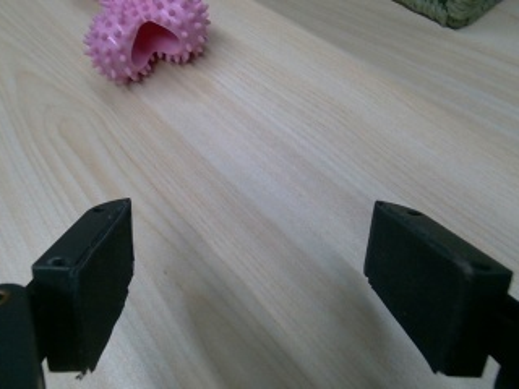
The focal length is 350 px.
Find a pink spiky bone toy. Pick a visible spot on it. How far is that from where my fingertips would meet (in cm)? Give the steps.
Where the fingertips would meet: at (243, 214), depth ~ 11.2 cm
Pink spiky bone toy: at (143, 29), depth ~ 16.2 cm
Forward = object depth - fingertip depth = 16.2 - 11.2 = 5.0 cm
Right of the fingertips ~ -4.2 cm
Down from the fingertips ~ -8.2 cm
Distance = sqrt(forward**2 + right**2 + down**2) = sqrt(5.0**2 + (-4.2)**2 + (-8.2)**2) = 10.5 cm
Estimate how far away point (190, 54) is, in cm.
17.7
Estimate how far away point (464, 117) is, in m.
0.14
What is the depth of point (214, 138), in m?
0.15
